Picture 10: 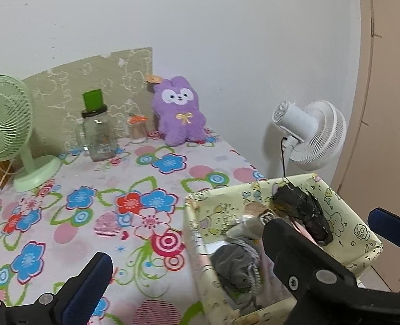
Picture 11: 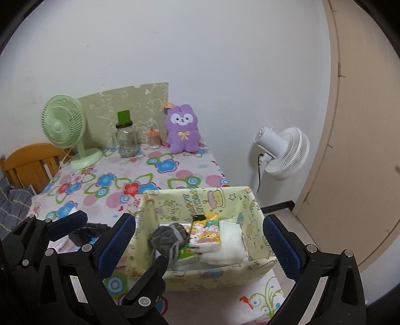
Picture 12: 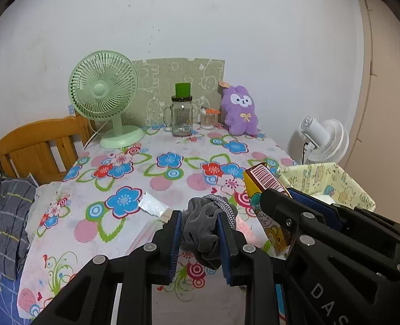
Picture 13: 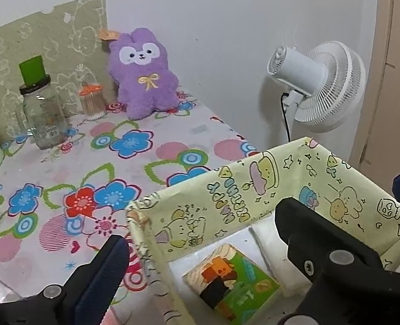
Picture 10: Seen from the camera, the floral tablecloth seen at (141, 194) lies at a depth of 16 in.
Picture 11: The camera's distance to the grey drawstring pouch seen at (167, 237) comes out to 9 in.
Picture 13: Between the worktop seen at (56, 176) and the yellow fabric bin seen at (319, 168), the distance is 16 in.
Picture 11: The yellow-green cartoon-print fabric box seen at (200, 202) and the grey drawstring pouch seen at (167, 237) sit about 4 in from each other.
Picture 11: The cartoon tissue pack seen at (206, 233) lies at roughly 9 in from the camera.
